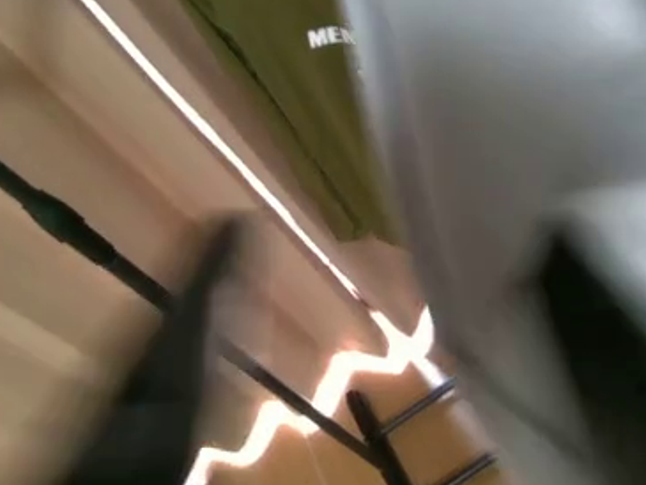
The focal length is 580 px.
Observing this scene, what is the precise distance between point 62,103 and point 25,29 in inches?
4.32

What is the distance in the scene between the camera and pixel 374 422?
1.128 metres

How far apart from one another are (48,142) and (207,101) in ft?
0.649

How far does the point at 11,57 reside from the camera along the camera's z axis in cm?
62.7

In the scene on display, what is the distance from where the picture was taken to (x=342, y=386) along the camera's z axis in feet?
3.897

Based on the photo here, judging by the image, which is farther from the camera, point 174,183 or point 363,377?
point 363,377

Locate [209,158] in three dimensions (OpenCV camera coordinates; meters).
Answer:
(-0.157, -0.116, 0.800)

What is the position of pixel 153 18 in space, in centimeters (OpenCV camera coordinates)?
(-19.0, -25.1, 64.7)

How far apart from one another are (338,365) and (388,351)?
111mm

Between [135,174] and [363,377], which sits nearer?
[135,174]

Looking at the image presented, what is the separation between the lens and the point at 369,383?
1194mm

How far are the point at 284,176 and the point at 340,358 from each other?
1.621 feet

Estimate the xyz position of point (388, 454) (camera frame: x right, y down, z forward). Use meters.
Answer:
(0.125, 0.406, 1.087)

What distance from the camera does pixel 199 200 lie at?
854mm

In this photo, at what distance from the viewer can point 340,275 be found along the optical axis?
1.051 metres

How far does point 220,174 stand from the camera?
0.823 metres

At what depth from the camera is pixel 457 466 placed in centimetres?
101.3

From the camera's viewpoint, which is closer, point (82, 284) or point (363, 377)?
point (82, 284)

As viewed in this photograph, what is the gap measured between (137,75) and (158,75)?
0.092 feet

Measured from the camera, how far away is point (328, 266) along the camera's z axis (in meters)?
1.029

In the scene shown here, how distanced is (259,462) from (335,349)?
30.0 cm
